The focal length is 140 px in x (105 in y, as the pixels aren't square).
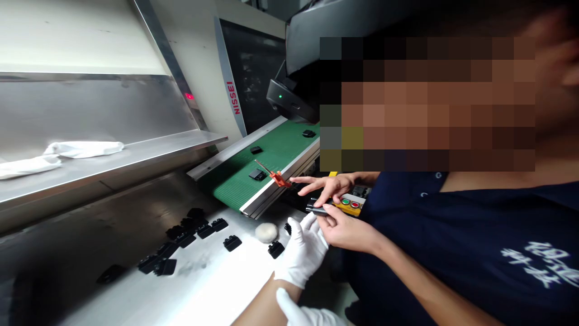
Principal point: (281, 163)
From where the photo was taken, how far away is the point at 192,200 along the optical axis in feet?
2.406

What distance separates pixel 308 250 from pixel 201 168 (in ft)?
1.994

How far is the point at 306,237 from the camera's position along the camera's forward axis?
11.63 inches

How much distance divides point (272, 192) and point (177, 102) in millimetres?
550

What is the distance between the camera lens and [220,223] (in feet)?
1.890

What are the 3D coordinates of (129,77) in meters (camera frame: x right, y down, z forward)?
(-0.437, -0.331, 0.415)

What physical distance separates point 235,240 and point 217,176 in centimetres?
34.4

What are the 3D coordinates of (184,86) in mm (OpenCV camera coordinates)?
(-342, -367, 511)

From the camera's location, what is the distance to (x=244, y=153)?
0.718 meters

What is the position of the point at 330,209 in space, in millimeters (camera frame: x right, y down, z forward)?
(93, 113, 268)

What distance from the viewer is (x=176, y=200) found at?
72.8cm

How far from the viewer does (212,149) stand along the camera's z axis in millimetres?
693

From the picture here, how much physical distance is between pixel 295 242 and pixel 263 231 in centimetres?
28.4

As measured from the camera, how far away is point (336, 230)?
243 millimetres

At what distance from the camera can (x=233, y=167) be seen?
663mm

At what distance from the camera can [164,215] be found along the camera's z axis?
2.107 ft
